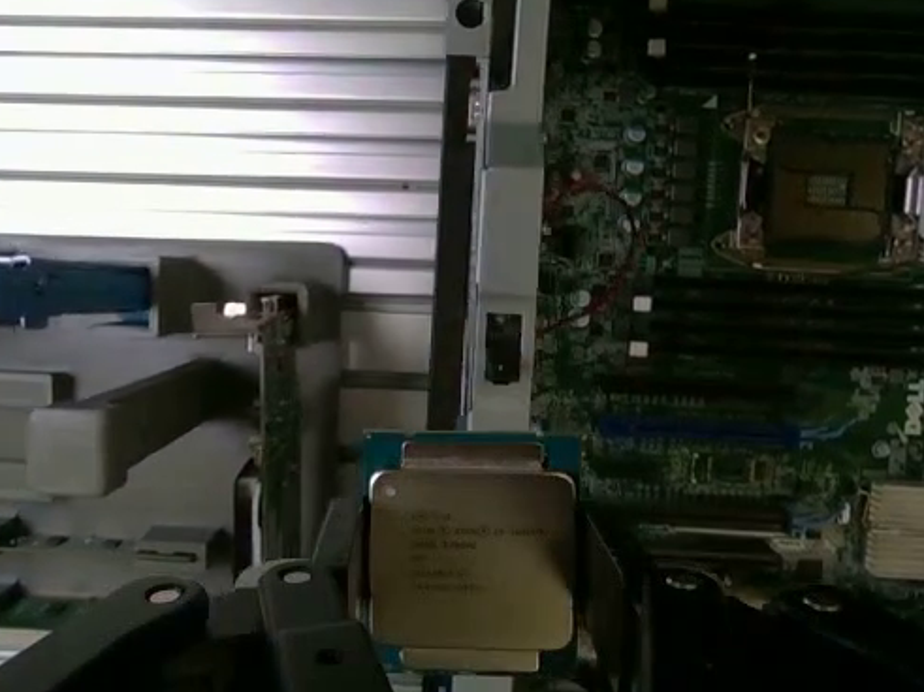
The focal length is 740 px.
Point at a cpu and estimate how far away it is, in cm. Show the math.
Position in the image: (471, 557)
Endpoints: (469, 433), (469, 672)
Size in pixels = 672 - 433 = 239 px
True size ~ 4.5 cm
Depth = focal length * true size / size in pixels = 740 * 4.5 / 239 = 13.9 cm
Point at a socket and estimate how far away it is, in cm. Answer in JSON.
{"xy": [823, 190], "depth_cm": 34.5}
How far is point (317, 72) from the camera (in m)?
0.371
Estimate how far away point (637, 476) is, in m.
0.360
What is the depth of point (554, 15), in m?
0.351
